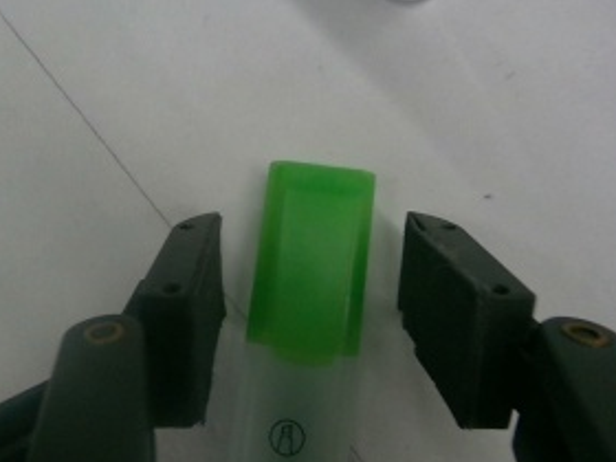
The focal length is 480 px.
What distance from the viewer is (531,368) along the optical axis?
0.226 feet

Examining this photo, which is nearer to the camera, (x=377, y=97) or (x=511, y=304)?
(x=511, y=304)

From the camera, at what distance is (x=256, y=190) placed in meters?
0.114

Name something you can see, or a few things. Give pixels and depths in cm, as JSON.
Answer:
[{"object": "highlighter", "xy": [311, 280], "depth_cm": 9.9}]

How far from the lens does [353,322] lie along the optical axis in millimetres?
99

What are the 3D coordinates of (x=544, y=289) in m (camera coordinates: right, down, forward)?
(0.054, 0.013, 0.115)

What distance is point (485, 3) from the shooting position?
0.122 meters

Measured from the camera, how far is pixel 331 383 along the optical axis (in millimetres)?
97

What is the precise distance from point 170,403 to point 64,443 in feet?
0.083

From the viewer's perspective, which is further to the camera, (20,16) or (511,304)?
(20,16)

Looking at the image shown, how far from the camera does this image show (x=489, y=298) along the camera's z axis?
0.069m

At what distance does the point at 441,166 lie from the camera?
117 millimetres

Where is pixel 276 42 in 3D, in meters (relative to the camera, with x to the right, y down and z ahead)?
(-0.008, -0.047, 0.119)

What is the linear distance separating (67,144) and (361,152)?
0.238ft

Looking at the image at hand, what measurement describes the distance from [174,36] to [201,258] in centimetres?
6.9

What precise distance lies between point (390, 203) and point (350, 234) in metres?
0.020

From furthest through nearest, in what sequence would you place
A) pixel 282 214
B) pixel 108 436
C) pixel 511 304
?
1. pixel 282 214
2. pixel 511 304
3. pixel 108 436

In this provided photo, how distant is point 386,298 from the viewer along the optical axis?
113 millimetres
